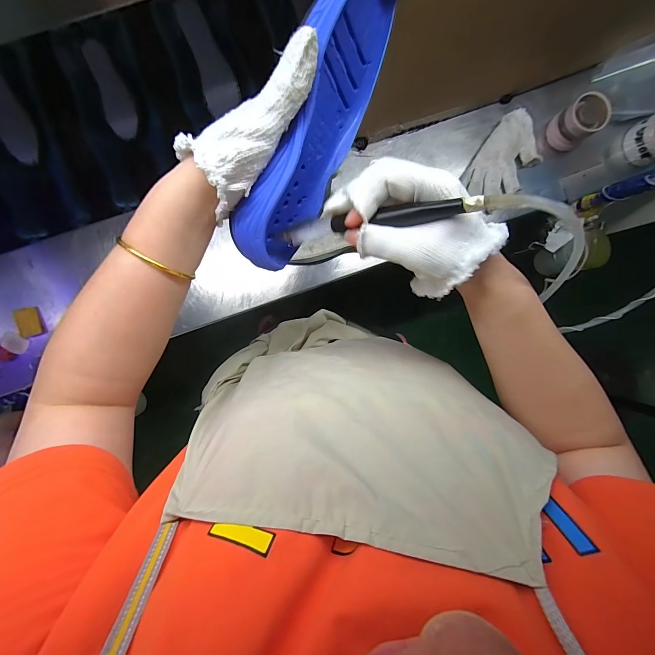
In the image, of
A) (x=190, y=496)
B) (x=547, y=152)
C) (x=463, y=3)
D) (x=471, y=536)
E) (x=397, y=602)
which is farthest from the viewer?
(x=547, y=152)

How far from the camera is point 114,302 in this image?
0.236m

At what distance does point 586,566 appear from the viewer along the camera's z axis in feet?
0.514

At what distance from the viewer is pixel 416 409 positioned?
8.86 inches

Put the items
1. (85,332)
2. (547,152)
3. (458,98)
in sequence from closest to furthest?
(85,332), (458,98), (547,152)

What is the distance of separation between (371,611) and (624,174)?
0.885 metres

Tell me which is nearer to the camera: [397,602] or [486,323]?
[397,602]

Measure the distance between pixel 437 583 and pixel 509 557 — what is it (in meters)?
0.040

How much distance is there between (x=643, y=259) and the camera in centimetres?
89.9

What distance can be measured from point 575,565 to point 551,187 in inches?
26.91

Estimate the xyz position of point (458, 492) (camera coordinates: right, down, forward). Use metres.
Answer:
(0.074, 0.094, 0.180)

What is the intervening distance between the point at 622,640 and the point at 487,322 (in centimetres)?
18.4

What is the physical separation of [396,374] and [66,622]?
0.754 ft

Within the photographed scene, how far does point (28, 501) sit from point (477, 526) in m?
0.246

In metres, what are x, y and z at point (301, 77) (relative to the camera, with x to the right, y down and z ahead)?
(-0.017, -0.168, 0.212)

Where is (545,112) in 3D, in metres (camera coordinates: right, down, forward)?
(0.411, -0.406, 0.597)

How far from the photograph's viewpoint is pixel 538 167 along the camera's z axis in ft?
2.033

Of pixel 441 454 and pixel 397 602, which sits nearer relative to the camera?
pixel 397 602

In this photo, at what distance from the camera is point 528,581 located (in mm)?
149

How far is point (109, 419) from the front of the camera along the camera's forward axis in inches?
9.74

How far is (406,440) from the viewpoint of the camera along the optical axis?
0.203m

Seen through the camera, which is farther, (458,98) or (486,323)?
(458,98)

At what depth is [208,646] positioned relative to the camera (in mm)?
124
